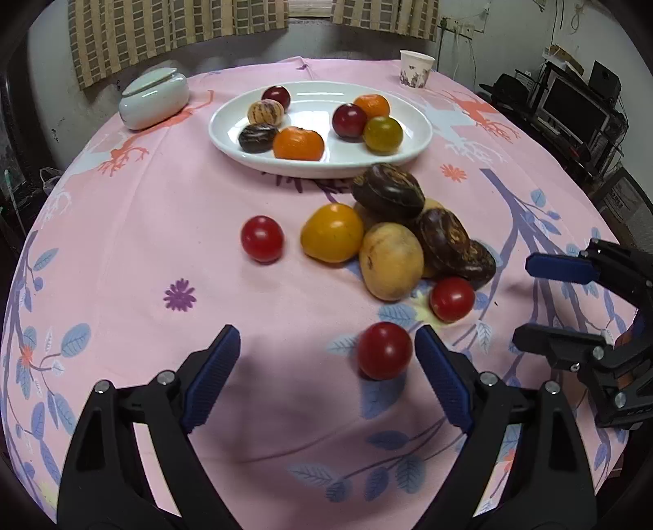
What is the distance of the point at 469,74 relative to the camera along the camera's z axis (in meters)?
0.91

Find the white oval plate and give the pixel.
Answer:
(420, 143)

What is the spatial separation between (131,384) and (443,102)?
585mm

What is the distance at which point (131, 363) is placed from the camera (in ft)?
0.39

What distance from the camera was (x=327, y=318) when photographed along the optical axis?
0.15 meters

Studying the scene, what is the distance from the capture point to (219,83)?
387 millimetres

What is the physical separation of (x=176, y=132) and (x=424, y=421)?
416mm

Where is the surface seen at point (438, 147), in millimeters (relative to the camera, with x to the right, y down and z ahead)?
(146, -145, 279)

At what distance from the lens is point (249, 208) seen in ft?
0.65

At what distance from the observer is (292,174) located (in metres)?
0.20

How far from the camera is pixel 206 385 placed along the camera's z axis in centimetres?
7.5

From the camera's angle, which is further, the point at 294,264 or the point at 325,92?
the point at 325,92

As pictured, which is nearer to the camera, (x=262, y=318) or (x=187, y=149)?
(x=262, y=318)

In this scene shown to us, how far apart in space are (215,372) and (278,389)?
51 millimetres

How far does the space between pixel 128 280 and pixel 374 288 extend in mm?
184

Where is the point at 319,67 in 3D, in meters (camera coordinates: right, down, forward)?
(-0.015, -0.421, 0.435)

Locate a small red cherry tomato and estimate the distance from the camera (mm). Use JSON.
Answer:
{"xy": [384, 351], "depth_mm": 117}

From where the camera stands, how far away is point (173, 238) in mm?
177

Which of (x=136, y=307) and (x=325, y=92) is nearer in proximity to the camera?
(x=136, y=307)
